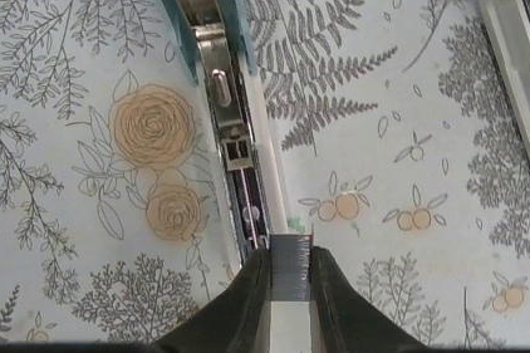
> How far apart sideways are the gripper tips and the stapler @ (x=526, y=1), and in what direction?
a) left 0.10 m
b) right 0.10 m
b
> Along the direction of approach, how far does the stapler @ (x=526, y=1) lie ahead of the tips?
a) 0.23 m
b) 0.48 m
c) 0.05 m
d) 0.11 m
d
